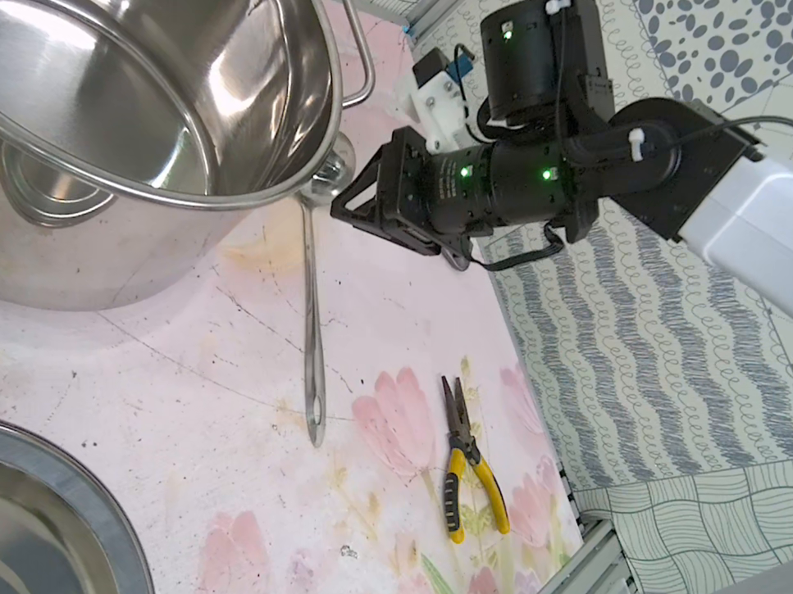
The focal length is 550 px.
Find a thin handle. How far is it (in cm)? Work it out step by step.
Pixel: (310, 264)
Edges: (311, 208), (316, 446)
Apparent span = √((316 − 311)² + (446 − 208)²) = 238 px
Real span ≈ 22.0 cm
Distance from the camera = focal length × real span ÷ apparent span = 550 × 22.0 ÷ 238 = 50.8 cm
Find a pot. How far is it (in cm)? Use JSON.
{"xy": [75, 90], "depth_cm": 42.2}
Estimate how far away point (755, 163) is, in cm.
28.4
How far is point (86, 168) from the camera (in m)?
0.229
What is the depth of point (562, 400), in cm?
77.8
